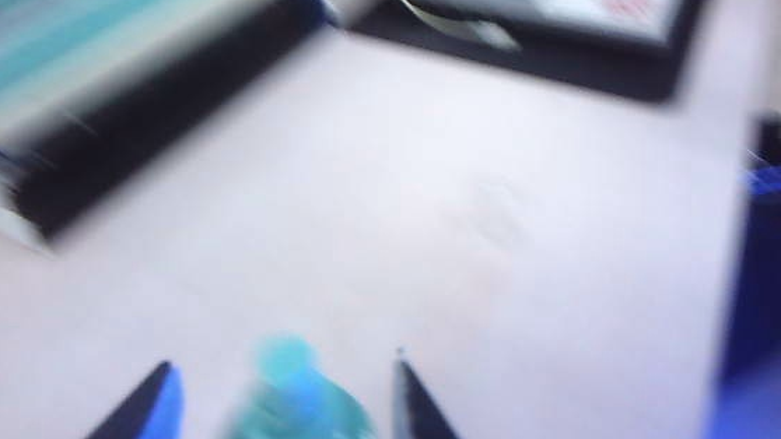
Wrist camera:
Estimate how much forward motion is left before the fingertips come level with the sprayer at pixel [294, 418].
3.9 centimeters.

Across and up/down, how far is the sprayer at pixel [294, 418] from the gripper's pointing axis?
Left by 0.4 centimeters, then down by 6.1 centimeters.

